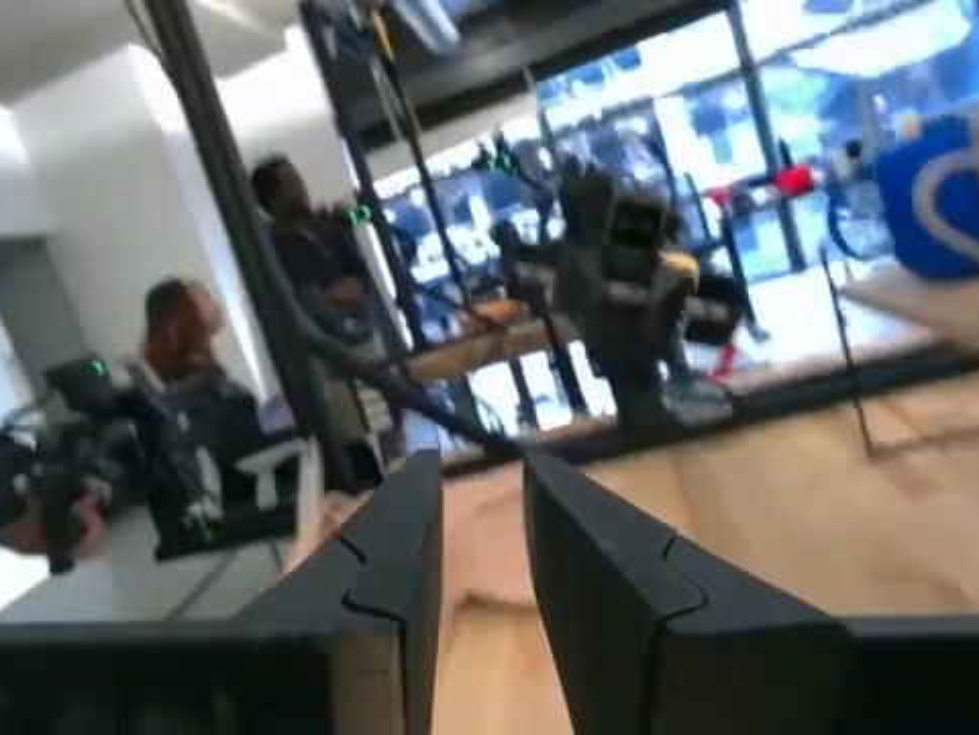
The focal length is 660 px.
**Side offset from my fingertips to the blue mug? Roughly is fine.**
Right 0.30 m.

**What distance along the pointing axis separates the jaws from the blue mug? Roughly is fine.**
0.32 m.

